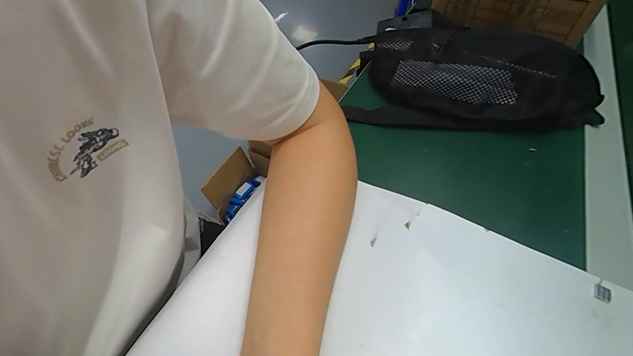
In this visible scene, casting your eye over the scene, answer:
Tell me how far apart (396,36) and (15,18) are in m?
0.403

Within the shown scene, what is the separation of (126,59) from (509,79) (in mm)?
379

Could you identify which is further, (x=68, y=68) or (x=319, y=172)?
(x=319, y=172)

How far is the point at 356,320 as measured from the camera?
29.7 centimetres

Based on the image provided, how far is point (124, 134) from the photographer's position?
0.202m

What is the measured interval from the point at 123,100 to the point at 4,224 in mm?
89

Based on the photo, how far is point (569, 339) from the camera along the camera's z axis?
0.761 ft

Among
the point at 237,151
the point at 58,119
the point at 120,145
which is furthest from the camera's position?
the point at 237,151

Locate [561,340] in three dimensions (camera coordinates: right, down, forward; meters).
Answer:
(0.186, 0.123, 0.233)

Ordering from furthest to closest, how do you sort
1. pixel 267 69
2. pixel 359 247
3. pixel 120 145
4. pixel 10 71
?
pixel 359 247 → pixel 267 69 → pixel 120 145 → pixel 10 71

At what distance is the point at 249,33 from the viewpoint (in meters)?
0.217

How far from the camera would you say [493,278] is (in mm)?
261

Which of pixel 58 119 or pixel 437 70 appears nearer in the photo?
pixel 58 119

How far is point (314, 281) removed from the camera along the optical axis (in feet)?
0.706

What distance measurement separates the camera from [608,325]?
23.4cm

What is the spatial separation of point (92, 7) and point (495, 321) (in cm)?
34.4

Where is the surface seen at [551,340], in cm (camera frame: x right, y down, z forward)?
(18.0, 12.5, 23.6)

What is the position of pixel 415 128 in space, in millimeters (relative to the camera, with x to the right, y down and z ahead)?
(121, -61, 379)

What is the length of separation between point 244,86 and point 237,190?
0.872 m

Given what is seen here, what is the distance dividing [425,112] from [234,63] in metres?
0.257

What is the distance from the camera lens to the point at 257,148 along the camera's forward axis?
1.011 m

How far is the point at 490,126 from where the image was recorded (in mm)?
361

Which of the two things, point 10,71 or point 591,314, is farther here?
point 591,314
